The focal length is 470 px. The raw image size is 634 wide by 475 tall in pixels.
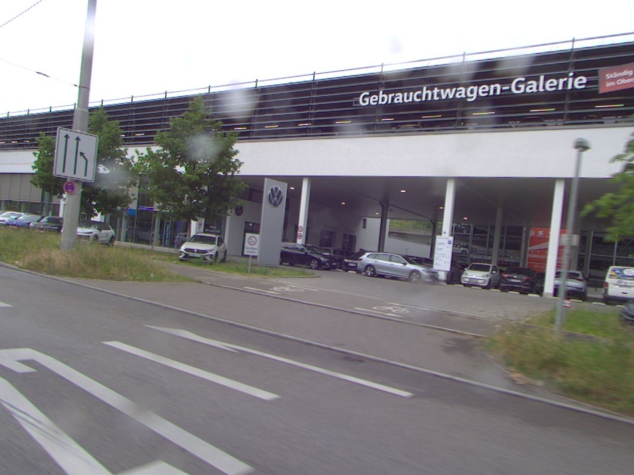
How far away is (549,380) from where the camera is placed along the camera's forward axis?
7441 millimetres

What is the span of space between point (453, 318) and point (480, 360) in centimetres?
440

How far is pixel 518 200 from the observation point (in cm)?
3304

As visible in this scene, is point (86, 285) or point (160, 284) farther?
point (160, 284)

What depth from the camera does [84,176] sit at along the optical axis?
667 inches

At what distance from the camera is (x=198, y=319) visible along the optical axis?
1006 cm

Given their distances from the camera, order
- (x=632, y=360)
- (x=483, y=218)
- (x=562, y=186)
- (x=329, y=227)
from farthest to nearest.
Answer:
1. (x=329, y=227)
2. (x=483, y=218)
3. (x=562, y=186)
4. (x=632, y=360)

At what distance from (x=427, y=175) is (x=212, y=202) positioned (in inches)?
498

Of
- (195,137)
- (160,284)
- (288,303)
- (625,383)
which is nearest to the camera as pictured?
(625,383)

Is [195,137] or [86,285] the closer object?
[86,285]

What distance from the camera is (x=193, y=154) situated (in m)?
26.3

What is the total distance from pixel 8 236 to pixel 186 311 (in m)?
12.2

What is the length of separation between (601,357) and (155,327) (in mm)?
7567

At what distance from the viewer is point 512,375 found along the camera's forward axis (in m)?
7.67

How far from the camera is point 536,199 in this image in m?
32.1

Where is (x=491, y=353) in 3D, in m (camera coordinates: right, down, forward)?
(3.37, 2.17, 8.94)

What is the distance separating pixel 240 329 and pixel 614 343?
680 cm

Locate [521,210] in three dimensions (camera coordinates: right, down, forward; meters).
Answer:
(16.63, -2.12, 38.09)

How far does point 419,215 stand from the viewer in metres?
50.8

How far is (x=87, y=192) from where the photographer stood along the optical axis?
105ft

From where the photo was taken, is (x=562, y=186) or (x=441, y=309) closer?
(x=441, y=309)

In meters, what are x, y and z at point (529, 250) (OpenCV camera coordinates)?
(25.86, 1.61, 56.67)

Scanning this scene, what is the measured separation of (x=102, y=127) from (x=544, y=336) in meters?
32.4
